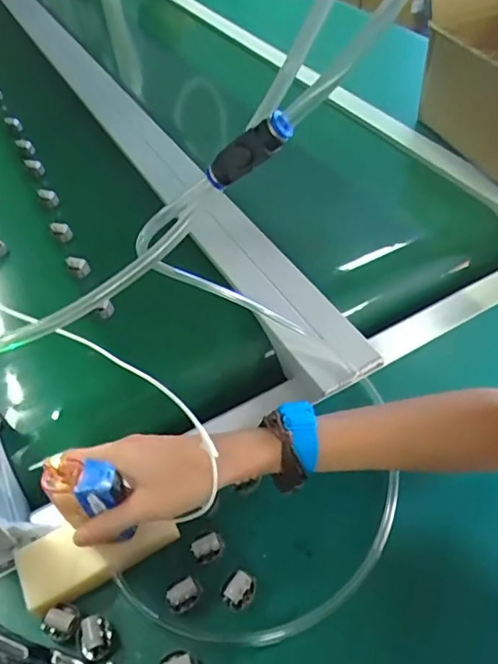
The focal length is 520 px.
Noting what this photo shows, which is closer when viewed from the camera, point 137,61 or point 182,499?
point 182,499

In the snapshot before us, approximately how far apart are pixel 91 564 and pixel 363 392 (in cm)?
29.3

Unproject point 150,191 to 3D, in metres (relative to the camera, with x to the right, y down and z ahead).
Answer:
(-0.151, -0.217, 0.803)

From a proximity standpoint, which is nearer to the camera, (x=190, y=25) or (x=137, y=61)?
(x=190, y=25)

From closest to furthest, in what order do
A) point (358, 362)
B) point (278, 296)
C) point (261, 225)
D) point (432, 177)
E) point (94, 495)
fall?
point (94, 495)
point (358, 362)
point (278, 296)
point (432, 177)
point (261, 225)

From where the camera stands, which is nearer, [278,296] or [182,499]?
[182,499]

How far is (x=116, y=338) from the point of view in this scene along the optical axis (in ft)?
2.190

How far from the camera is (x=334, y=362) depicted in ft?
1.808

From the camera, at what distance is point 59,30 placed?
121.6 centimetres

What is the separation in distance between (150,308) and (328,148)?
0.404 meters

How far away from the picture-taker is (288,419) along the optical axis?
391 millimetres

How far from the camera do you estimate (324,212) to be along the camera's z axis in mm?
840

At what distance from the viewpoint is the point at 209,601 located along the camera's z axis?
0.404 meters

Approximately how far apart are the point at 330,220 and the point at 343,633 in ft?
2.029

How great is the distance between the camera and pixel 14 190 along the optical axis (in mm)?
806

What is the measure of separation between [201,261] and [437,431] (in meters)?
0.414

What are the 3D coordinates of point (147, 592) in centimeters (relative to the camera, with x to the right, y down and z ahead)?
(-7.8, 20.2, 40.7)

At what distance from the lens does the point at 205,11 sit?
1.247m

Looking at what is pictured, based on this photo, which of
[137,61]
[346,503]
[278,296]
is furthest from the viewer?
[137,61]

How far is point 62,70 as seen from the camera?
1.119 metres

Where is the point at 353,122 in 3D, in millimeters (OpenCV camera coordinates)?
(182, -365, 898)

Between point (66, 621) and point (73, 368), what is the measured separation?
11.47 inches

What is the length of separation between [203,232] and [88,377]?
0.239 m
